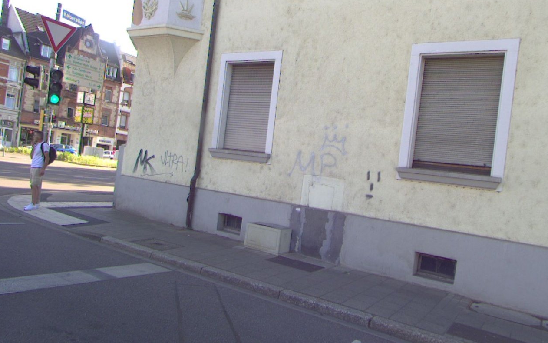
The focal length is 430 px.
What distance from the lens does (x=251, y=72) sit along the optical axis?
28.8ft

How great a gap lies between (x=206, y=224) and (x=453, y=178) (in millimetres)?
4917

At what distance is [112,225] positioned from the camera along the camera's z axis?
8.77 meters

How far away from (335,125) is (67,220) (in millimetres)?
5823

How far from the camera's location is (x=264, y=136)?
27.8 ft

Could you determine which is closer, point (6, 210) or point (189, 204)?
point (189, 204)

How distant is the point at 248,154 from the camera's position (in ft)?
27.1

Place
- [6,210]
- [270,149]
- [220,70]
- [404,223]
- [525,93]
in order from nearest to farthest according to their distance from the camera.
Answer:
[525,93], [404,223], [270,149], [220,70], [6,210]

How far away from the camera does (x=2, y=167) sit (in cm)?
2094

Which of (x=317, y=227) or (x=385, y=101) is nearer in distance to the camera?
(x=385, y=101)

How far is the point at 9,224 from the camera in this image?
798 cm

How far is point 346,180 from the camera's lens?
727cm

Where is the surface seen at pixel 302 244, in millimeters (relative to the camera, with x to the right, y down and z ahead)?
(514, 1249, 7578)

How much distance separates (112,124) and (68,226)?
62886mm

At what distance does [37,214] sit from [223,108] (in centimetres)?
453

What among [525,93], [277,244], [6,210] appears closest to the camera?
[525,93]

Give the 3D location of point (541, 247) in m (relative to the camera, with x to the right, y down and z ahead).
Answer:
(3.59, 0.98, 5.56)

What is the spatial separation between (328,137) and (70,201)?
7703 mm

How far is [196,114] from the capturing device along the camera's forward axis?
9332mm

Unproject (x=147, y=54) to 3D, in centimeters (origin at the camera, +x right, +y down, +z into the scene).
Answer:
(-290, -260, 1008)

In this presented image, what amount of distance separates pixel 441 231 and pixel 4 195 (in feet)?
36.7

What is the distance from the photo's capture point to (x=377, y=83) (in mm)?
7037

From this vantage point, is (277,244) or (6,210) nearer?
(277,244)
